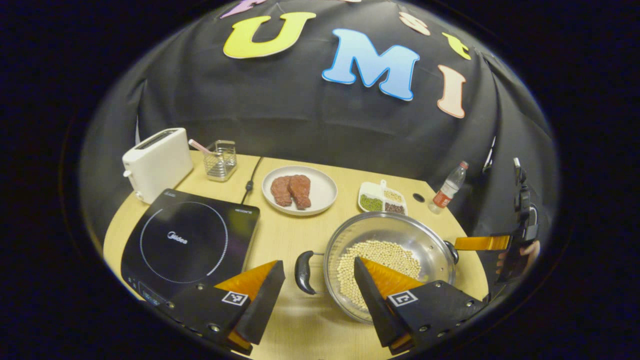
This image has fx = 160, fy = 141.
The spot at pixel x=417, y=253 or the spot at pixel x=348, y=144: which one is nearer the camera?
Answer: The spot at pixel x=417, y=253 is closer.
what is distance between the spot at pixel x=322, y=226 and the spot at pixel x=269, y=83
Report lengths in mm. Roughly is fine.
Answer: Somewhere around 557 mm.
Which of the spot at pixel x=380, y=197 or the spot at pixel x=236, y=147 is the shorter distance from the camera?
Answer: The spot at pixel x=380, y=197 is in front.
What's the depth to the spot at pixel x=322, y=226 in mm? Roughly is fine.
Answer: Around 363 mm.
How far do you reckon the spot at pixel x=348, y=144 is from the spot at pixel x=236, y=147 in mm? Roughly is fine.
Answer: Roughly 461 mm.
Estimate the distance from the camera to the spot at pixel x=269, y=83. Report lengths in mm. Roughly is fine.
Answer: 444 mm from the camera.
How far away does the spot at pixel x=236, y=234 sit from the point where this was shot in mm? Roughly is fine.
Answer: The depth is 248 mm.
